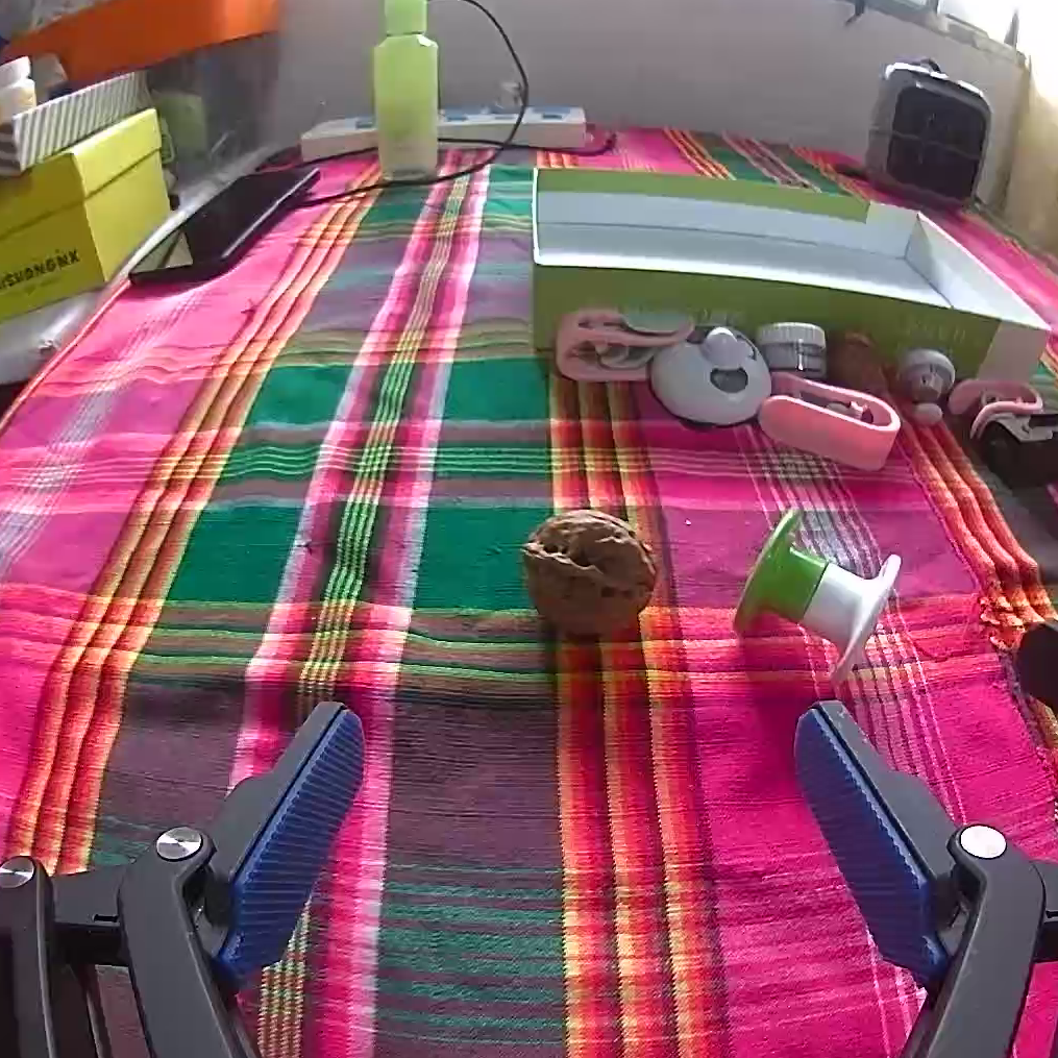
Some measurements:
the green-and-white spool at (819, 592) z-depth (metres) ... 0.138
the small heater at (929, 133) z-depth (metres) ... 0.429
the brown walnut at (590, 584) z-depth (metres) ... 0.142
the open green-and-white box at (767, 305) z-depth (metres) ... 0.225
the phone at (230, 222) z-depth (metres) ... 0.324
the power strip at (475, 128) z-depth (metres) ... 0.458
